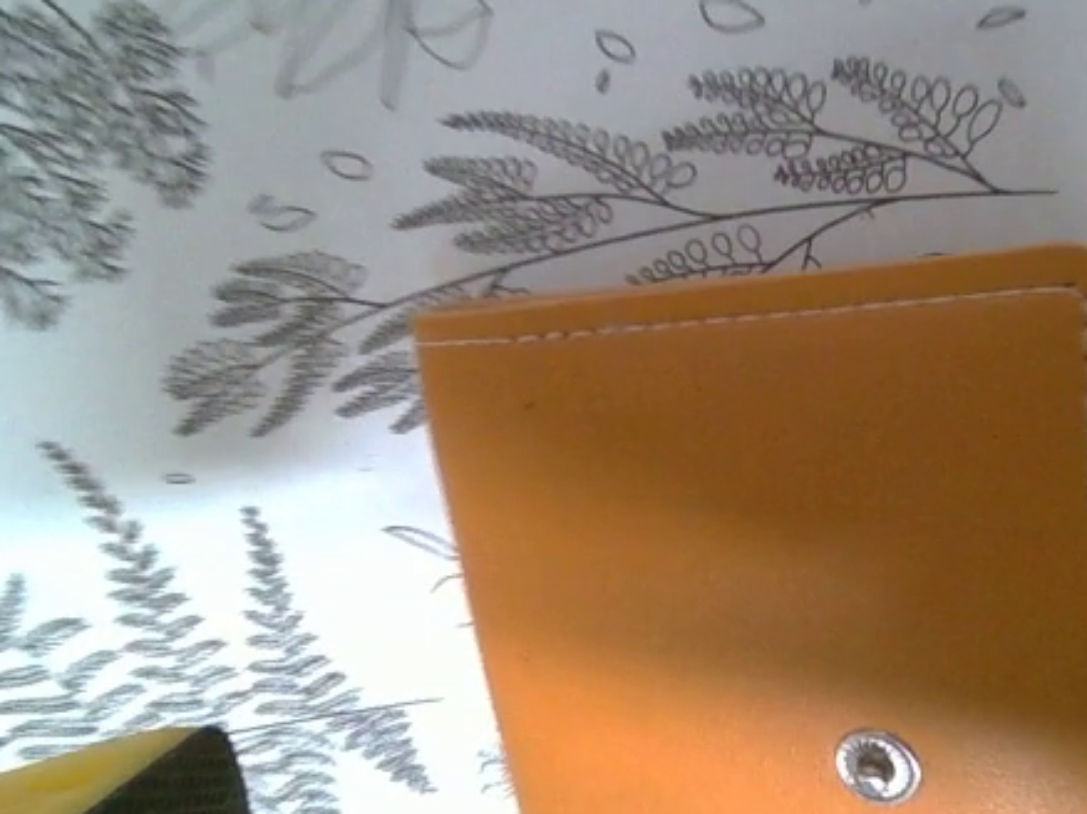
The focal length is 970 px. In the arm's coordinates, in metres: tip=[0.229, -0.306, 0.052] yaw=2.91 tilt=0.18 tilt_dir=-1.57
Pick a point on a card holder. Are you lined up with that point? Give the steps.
Card holder: at (797, 544)
Going straight down, the gripper lands at: (693, 697)
Gap right in the image ≈ 0.011 m
Gap up in the image ≈ 0.020 m
Image right, in the arm's axes = (cos(yaw), sin(yaw)) = (cos(2.91), sin(2.91)) = (-0.973, 0.230)
Image up, in the arm's axes = (-sin(yaw), cos(yaw)) = (-0.230, -0.973)
Move = gap right × image right + gap up × image up = 0.011 × (-0.973, 0.230) + 0.020 × (-0.230, -0.973) = (-0.015, -0.017) m
Goal = tip + move = (0.229, -0.306) + (-0.015, -0.017) = (0.214, -0.323) m
Distance to move = √((-0.015)² + (-0.017)²) = 0.023 m
Lined up (within 0.02 m)? 0.023 ≥ 0.02, so no
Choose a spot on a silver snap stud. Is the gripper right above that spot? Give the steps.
Silver snap stud: at (879, 768)
Going straight down, the gripper lands at: (693, 697)
Gap right in the image ≈ 0.020 m
Gap up in the image ≈ -0.005 m
Image right, in the arm's axes = (cos(yaw), sin(yaw)) = (cos(2.91), sin(2.91)) = (-0.973, 0.230)
Image up, in the arm's axes = (-sin(yaw), cos(yaw)) = (-0.230, -0.973)
Move = gap right × image right + gap up × image up = 0.020 × (-0.973, 0.230) + (-0.005) × (-0.230, -0.973) = (-0.018, 0.009) m
Goal = tip + move = (0.229, -0.306) + (-0.018, 0.009) = (0.211, -0.297) m
Distance to move = √((-0.018)² + 0.009²) = 0.02012 m
Lined up (within 0.02 m)? 0.02012 ≥ 0.02, so no
